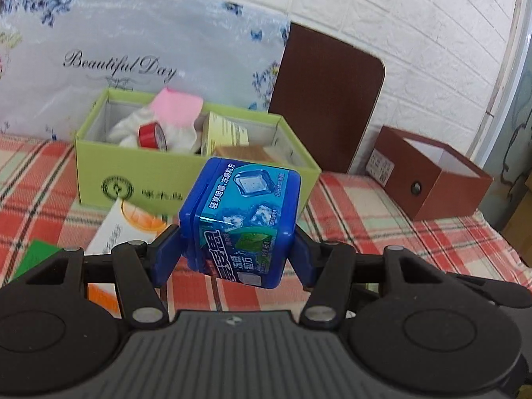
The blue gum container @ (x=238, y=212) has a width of 5.3cm.
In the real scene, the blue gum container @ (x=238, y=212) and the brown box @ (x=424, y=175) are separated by 44.1cm, point to point.
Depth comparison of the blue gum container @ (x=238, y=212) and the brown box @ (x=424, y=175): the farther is the brown box.
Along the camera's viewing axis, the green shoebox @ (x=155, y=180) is 30.3cm out.
